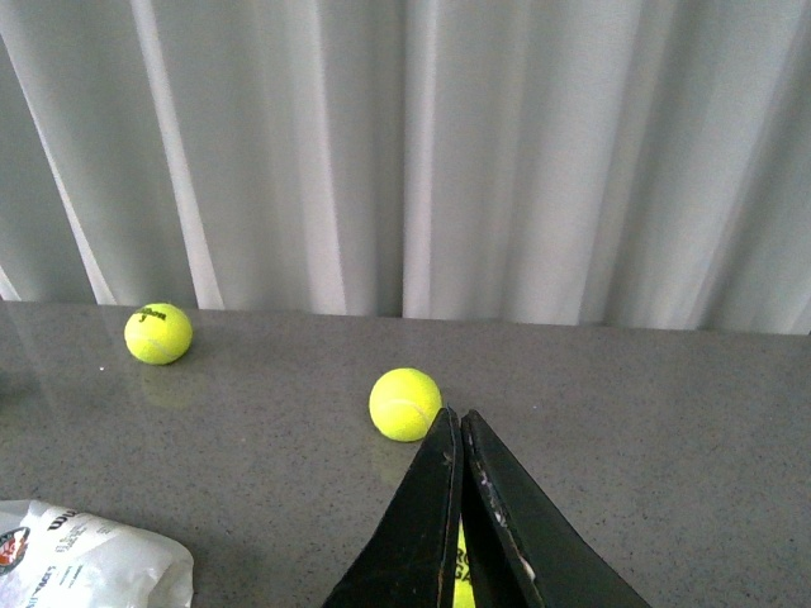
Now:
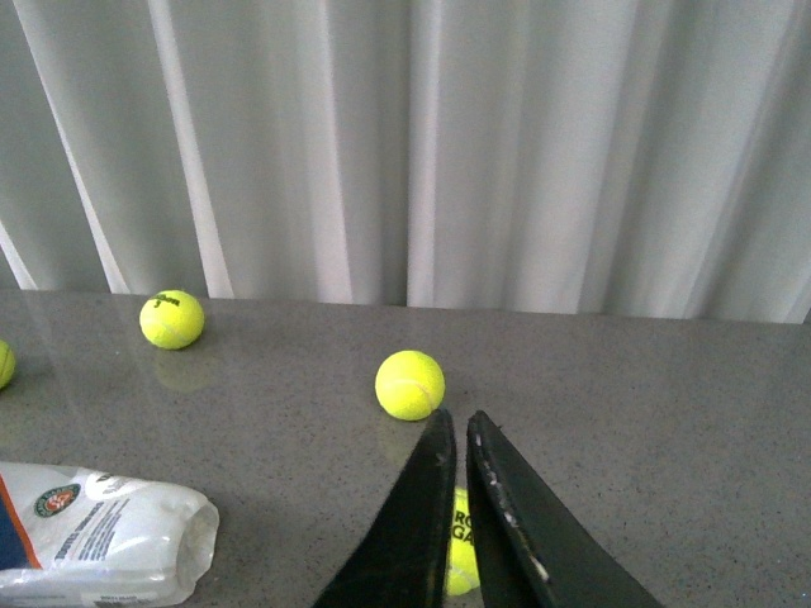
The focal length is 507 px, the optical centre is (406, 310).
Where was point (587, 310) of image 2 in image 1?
[588, 322]
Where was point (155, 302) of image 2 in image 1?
[140, 316]
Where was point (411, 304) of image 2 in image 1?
[406, 315]
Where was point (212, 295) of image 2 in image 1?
[201, 306]
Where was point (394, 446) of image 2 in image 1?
[389, 469]
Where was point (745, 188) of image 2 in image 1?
[751, 196]
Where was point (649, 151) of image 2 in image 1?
[652, 158]
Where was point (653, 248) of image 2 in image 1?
[655, 258]
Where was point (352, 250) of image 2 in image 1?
[346, 260]
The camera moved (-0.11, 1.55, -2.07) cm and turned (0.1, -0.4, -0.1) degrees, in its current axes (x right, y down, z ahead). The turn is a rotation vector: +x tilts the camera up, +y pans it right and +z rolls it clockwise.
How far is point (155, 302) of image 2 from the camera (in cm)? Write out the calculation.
In image 1: (140, 316)
Lens distortion: small
With the camera's turn undone = (140, 316) rotated by (-0.1, 0.4, 0.1) degrees = (144, 316)
Parallax in y = 316 - 302 = 14 px
Pixels from centre = 316 - 310 = 6 px
Depth = (focal length * move down - pixels from centre * move ahead) / parallax = (507 * 1.55 - 6 * (-2.07)) / 14 = (785.85 - (-12.42)) / 14 = 798.27 / 14 = 57.0 cm
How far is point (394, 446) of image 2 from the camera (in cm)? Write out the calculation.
In image 1: (389, 469)
Lens distortion: small
With the camera's turn undone = (389, 469) rotated by (-0.1, 0.4, 0.1) degrees = (392, 470)
Parallax in y = 470 - 446 = 24 px
Pixels from centre = 470 - 310 = 160 px
Depth = (focal length * move down - pixels from centre * move ahead) / parallax = (507 * 1.55 - 160 * (-2.07)) / 24 = (785.85 - (-331.2)) / 24 = 1117.05 / 24 = 46.5 cm
